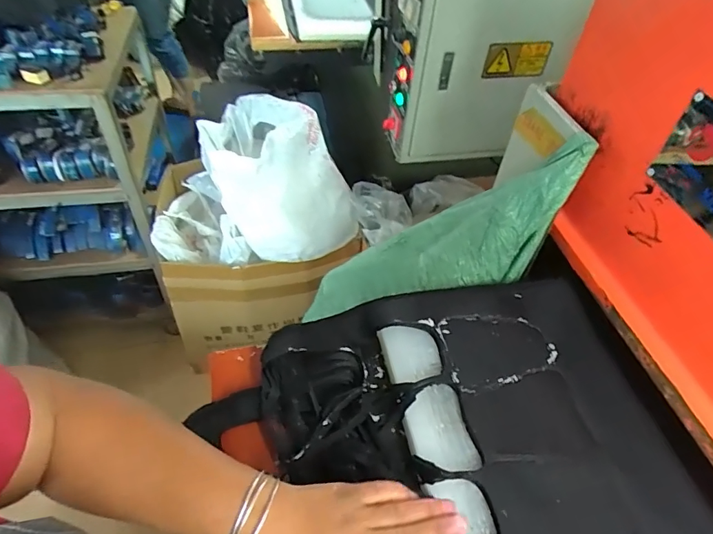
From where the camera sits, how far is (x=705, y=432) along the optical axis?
0.479 m

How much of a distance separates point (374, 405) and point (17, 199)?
109.0cm

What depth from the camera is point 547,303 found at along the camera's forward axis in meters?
0.635

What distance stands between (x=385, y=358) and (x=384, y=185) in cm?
93.7

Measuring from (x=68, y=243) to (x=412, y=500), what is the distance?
1376mm

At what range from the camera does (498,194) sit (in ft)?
2.237

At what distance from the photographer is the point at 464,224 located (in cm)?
71.2

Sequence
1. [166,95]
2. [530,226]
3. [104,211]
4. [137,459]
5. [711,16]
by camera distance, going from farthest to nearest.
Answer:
[166,95]
[104,211]
[530,226]
[711,16]
[137,459]

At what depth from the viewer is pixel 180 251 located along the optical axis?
1.240 metres

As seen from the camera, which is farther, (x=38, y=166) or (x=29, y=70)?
(x=38, y=166)

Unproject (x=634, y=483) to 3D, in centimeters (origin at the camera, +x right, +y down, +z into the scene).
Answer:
(30.2, 23.5, 49.1)

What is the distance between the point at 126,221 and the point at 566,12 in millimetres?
1286

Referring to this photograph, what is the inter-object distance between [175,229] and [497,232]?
0.961m

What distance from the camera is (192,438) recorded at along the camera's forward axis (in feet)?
1.238

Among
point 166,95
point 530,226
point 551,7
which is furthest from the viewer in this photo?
point 166,95

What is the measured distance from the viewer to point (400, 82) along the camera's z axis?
1073 mm

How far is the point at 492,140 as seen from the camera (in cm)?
117.1

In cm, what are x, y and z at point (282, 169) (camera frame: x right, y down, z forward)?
(-19.2, -25.2, 116.6)

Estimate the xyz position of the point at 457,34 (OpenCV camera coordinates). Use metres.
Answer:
(0.213, -0.493, 0.957)

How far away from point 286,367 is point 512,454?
0.278 m

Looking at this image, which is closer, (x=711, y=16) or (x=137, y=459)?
(x=137, y=459)

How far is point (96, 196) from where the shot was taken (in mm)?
1186

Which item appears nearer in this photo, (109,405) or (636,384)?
(109,405)
